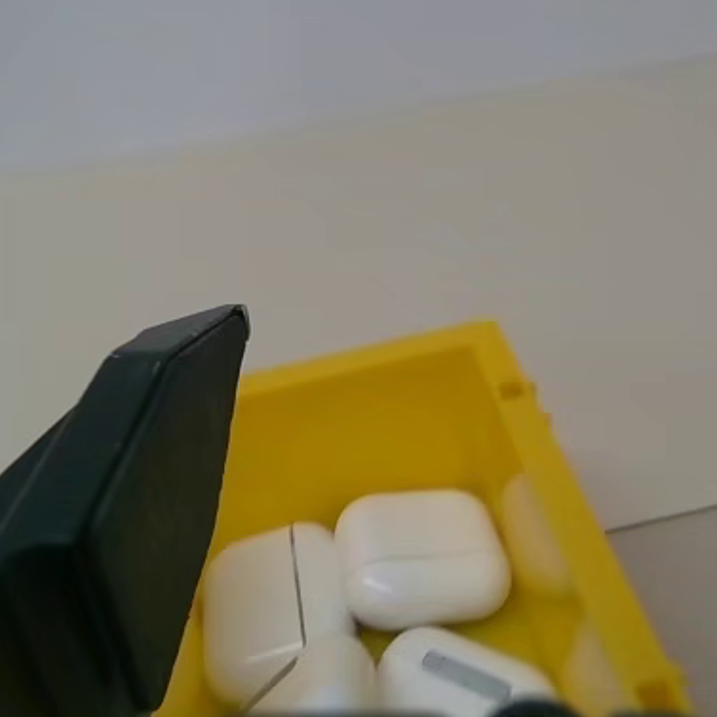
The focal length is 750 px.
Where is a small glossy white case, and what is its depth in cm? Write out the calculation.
Location: (419, 552)
Edge pixels: (340, 567), (501, 548)
Size in the image = sqrt((501 - 340)**2 + (567 - 548)**2) = 162 px
Real size ~ 4.7 cm
Distance from the camera = focal length * real size / size in the image = 750 * 4.7 / 162 = 21.8 cm
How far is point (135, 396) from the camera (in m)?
0.070
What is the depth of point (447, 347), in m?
0.222
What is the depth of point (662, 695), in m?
0.133
